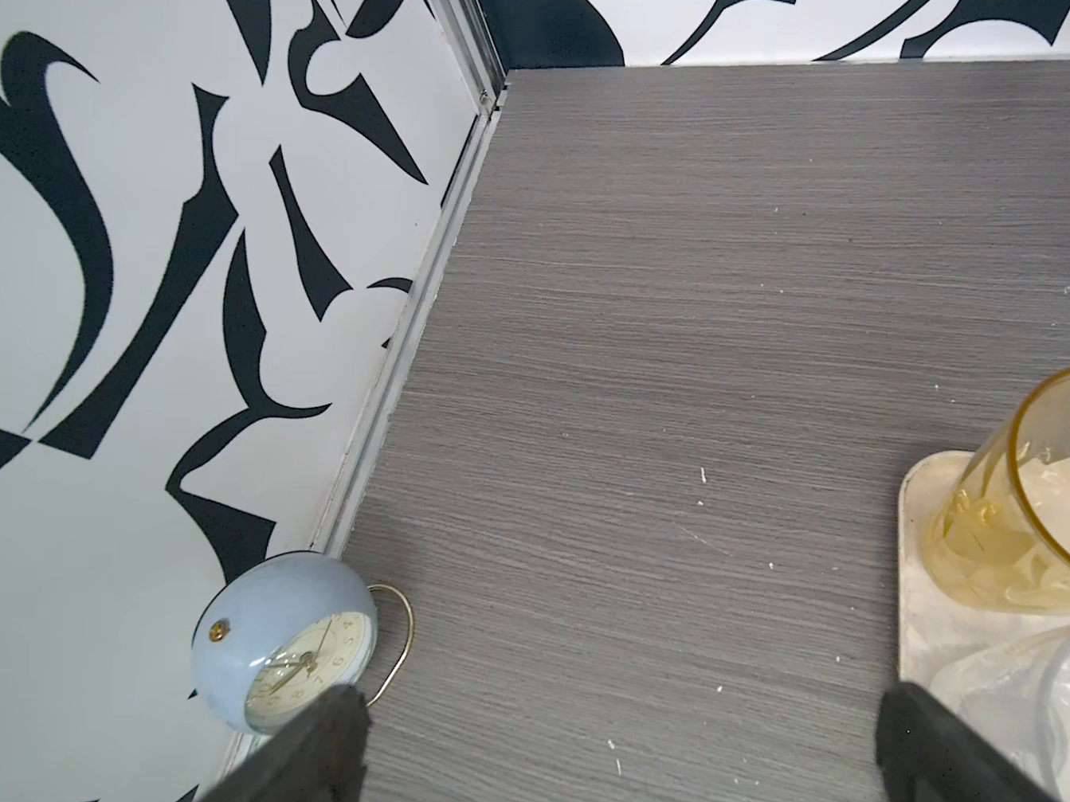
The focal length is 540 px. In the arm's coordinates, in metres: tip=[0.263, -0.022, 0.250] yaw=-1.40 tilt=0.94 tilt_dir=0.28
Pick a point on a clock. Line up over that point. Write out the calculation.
Clock: at (288, 627)
Where the gripper would land: (678, 707)
Offset right in the picture ≈ -0.191 m
Offset up in the picture ≈ 0.036 m
Picture right, in the arm's axes = (cos(yaw), sin(yaw)) = (cos(-1.40), sin(-1.40)) = (0.170, -0.985)
Picture up, in the arm's axes = (-sin(yaw), cos(yaw)) = (0.985, 0.170)
Move = offset right × picture right + offset up × picture up = -0.191 × (0.170, -0.985) + 0.036 × (0.985, 0.170) = (0.003, 0.194) m
New position = tip + move = (0.263, -0.022) + (0.003, 0.194) = (0.266, 0.172) m
Distance to move = √(0.003² + 0.194²) = 0.194 m
Lined up already (within 0.02 m)? 0.194 ≥ 0.02, so no
